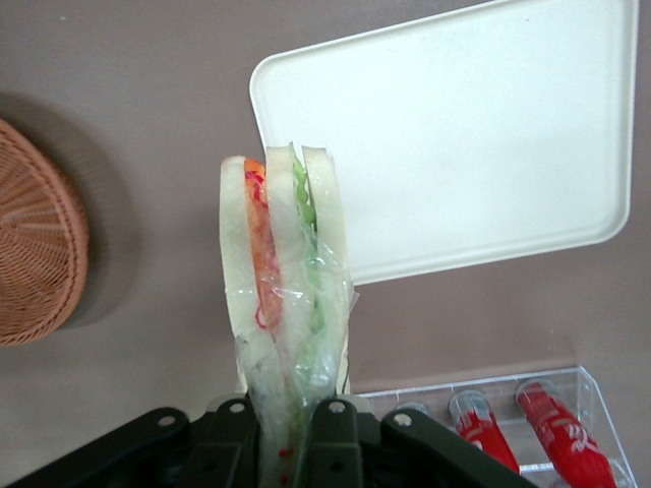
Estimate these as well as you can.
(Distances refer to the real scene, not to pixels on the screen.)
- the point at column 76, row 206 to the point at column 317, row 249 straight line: 380 millimetres
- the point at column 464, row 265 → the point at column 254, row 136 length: 287 millimetres
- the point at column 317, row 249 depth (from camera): 154 millimetres
